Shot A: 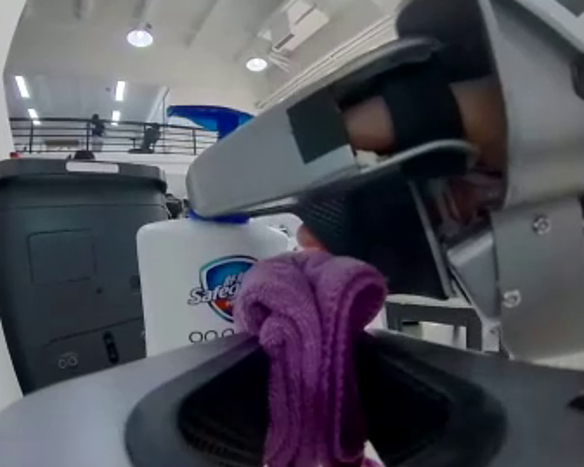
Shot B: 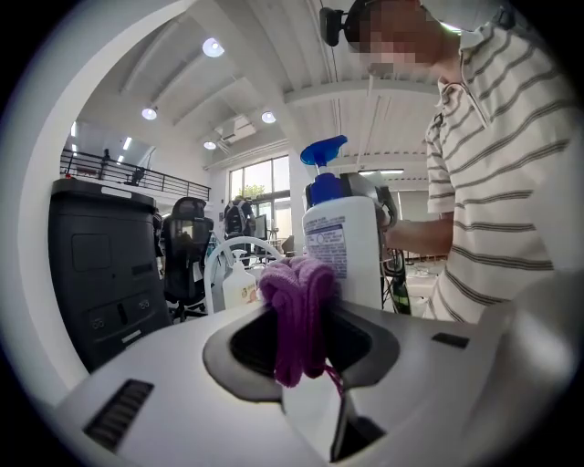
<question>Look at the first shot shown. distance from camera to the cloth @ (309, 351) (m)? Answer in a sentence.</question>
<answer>It's about 0.07 m away.</answer>
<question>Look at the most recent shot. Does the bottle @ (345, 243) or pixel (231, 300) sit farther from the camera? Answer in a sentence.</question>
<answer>The farther one is pixel (231, 300).</answer>
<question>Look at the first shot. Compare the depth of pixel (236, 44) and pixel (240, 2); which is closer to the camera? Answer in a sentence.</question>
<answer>I'd say pixel (240, 2).</answer>
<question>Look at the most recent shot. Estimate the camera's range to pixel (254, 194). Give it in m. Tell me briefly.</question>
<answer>Looks like 5.73 m.</answer>
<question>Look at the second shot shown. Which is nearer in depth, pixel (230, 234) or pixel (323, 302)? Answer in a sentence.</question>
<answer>Pretty sure it's pixel (323, 302).</answer>
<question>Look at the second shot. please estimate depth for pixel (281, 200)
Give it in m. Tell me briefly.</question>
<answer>5.48 m, roughly.</answer>
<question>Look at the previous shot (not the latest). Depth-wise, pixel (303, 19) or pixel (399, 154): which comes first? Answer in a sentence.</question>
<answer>Pixel (399, 154) sits closer.</answer>
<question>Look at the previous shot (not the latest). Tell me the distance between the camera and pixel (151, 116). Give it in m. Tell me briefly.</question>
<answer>Roughly 5.16 m from the viewpoint.</answer>
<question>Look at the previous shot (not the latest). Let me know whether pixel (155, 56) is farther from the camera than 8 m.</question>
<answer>No.</answer>
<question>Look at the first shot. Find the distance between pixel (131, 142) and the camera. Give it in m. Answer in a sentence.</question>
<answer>I'd say 4.77 m.</answer>
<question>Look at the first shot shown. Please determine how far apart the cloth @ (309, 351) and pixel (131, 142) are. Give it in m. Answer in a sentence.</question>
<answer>It comes to 6.08 m.</answer>
